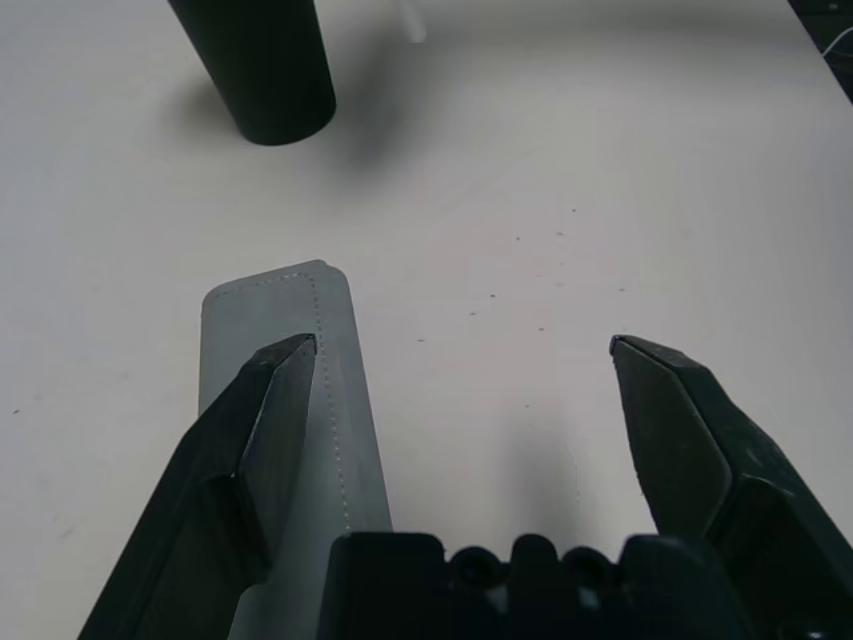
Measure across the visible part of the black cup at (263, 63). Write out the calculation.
Real span ~ 6.1 cm
Edges: (210, 76), (324, 50)
Span in pixels = sqrt((324 - 210)**2 + (76 - 50)**2) = 117 px
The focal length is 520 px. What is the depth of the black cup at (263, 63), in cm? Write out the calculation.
Depth = focal length * real span / span in pixels = 520 * 6.1 / 117 = 27.1 cm
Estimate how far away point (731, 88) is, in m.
0.272
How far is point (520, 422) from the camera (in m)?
0.181
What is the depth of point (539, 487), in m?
0.167
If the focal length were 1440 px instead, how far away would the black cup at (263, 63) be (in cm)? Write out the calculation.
Depth = focal length * real span / span in pixels = 1440 * 6.1 / 117 = 75.1 cm
